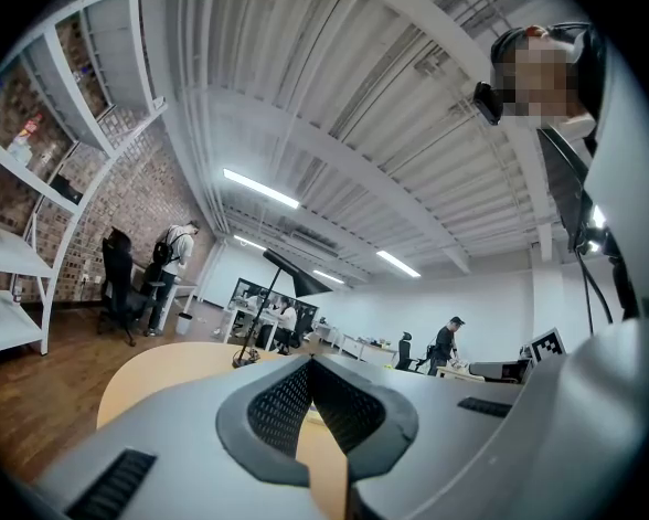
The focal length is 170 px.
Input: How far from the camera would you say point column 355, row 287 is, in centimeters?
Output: 611.5 centimeters
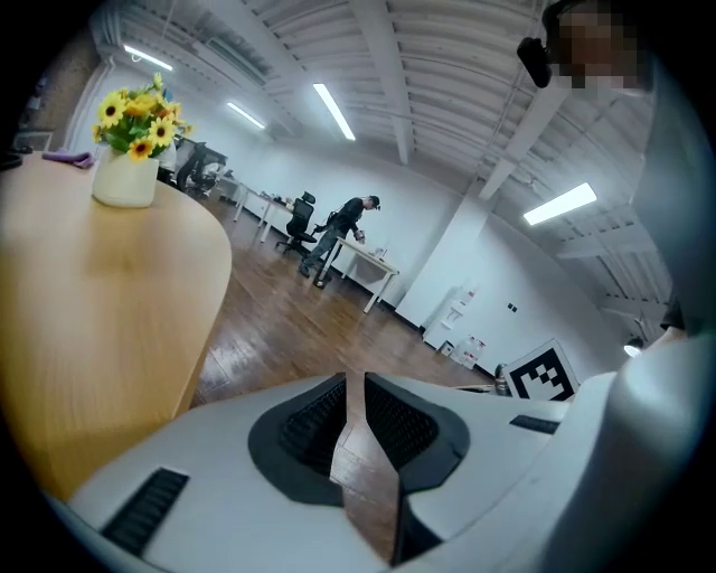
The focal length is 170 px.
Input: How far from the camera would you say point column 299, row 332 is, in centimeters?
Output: 125.3 centimeters
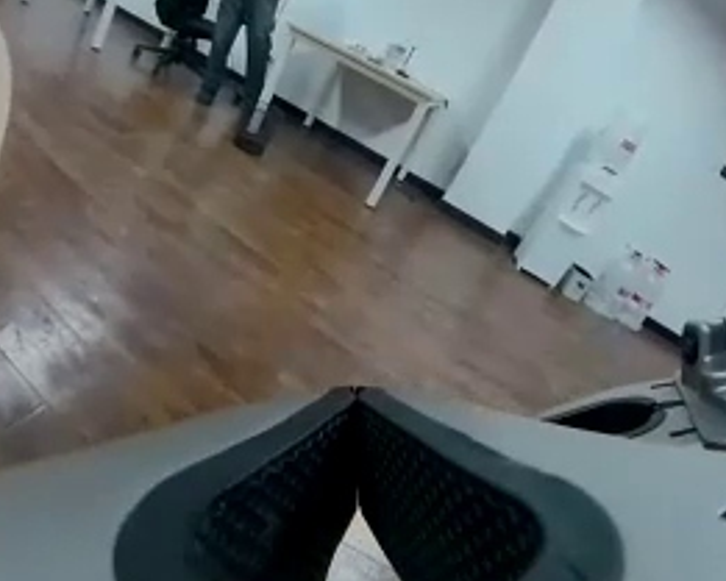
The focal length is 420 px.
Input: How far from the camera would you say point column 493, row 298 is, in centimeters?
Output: 212.6 centimeters
